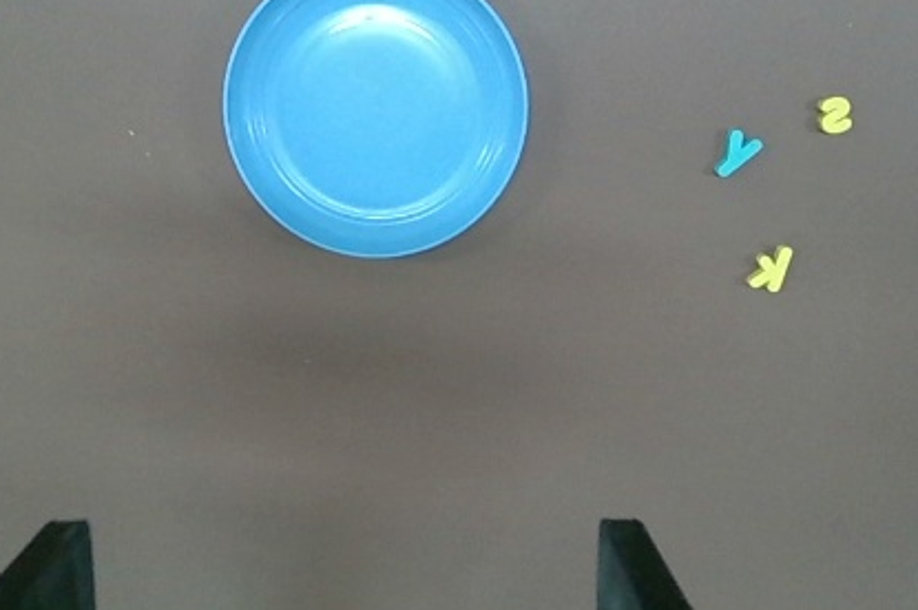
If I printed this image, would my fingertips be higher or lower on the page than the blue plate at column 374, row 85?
lower

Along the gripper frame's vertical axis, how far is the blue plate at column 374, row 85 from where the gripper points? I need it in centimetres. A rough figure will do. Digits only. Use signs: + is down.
-11

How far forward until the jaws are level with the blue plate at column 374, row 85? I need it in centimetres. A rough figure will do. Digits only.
41

